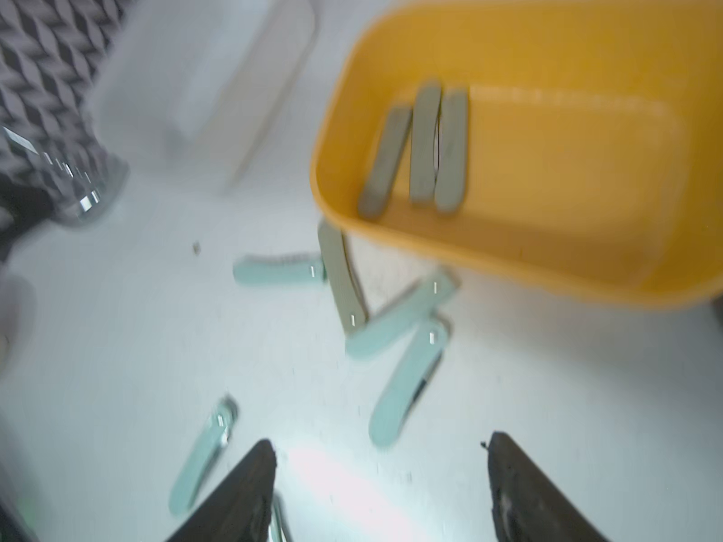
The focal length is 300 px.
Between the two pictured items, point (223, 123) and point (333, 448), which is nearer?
point (333, 448)

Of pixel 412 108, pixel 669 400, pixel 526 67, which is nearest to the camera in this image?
pixel 669 400

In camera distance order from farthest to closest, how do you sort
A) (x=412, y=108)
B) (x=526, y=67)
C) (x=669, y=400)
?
(x=412, y=108) → (x=526, y=67) → (x=669, y=400)

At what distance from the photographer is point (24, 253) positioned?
414mm

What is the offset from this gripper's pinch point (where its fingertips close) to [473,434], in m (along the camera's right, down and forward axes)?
(0.074, 0.050, 0.113)

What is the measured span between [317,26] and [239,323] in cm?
31.3

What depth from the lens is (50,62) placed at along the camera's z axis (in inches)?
16.81

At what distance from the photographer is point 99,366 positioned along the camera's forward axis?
1.045 feet

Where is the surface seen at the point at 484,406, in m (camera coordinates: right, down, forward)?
(0.083, 0.086, 0.209)

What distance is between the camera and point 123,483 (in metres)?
0.275

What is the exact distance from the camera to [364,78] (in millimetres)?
248

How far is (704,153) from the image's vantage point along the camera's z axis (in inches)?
7.48

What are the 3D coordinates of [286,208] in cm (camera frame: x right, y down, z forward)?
(-7.3, -5.6, 29.6)

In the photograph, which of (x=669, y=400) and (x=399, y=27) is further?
(x=399, y=27)

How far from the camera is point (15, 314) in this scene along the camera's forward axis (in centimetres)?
38.4

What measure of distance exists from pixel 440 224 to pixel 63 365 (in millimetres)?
438

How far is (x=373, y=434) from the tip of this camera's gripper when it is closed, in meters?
0.137

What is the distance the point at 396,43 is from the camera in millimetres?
234

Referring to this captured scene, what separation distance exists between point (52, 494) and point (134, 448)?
0.115 m

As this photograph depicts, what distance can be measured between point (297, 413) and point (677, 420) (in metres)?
0.243

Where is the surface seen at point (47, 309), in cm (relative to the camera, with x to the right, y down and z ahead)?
(-40.0, 4.5, 36.7)

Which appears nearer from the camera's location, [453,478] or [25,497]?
[453,478]

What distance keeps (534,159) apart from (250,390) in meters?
0.287

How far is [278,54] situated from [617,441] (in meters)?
0.396

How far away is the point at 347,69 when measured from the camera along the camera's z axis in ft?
0.774

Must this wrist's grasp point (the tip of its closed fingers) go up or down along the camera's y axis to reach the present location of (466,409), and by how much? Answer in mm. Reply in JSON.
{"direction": "down", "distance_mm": 37}

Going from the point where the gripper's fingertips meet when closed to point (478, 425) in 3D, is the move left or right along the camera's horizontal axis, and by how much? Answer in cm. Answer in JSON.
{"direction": "right", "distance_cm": 7.8}
